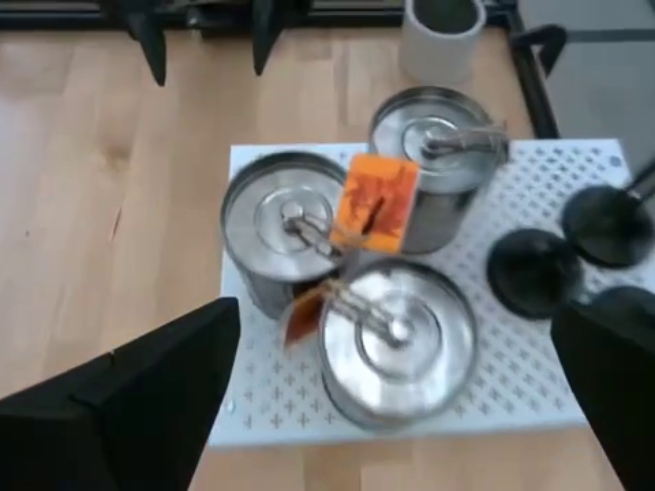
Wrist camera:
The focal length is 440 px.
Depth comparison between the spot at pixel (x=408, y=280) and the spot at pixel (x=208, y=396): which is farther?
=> That would be the spot at pixel (x=408, y=280).
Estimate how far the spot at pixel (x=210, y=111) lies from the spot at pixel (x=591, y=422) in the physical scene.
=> Estimated: 52.9 centimetres.
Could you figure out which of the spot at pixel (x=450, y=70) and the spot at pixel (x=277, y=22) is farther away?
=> I think the spot at pixel (x=450, y=70).
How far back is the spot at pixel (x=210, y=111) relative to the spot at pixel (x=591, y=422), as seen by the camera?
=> I'd say 45.1 centimetres.
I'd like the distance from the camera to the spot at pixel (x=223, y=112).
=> The spot at pixel (x=223, y=112) sits about 53.9 centimetres away.
